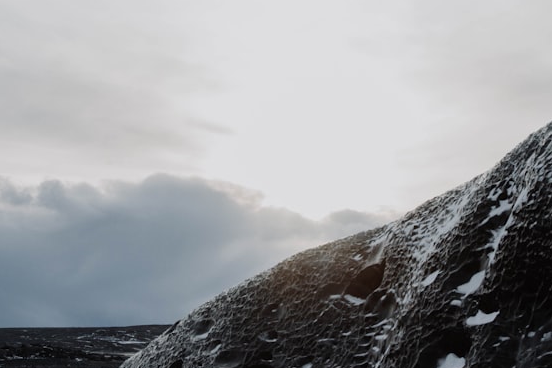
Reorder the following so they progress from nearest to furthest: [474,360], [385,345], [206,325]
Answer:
[474,360], [385,345], [206,325]

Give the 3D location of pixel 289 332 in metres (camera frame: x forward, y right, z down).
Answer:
(22.97, 0.35, 3.77)

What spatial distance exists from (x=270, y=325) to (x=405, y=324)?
5047mm

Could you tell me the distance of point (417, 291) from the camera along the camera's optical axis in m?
19.7

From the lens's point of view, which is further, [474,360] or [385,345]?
[385,345]

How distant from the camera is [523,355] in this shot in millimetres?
16416

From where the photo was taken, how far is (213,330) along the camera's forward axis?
81.2 ft

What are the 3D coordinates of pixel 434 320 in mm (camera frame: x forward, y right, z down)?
(18713, 3297, 2840)

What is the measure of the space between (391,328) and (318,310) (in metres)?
2.90

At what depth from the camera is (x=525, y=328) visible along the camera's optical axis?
16.8 meters

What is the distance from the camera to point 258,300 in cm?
2443

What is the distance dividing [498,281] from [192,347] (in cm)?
1023

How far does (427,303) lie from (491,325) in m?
2.08

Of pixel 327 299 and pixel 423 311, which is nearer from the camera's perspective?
pixel 423 311

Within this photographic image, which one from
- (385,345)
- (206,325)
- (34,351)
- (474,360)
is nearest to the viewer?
(474,360)

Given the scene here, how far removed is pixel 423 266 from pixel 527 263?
11.9 feet

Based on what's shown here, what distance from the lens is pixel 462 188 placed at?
866 inches

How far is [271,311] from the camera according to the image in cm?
2399

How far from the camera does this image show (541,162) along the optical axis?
18.0 metres

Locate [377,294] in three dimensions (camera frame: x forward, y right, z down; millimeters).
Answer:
(22196, 2499, 2721)

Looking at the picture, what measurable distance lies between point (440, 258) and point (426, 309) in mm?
1315

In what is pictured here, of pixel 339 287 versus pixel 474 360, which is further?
pixel 339 287

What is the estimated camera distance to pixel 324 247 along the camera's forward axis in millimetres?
24966
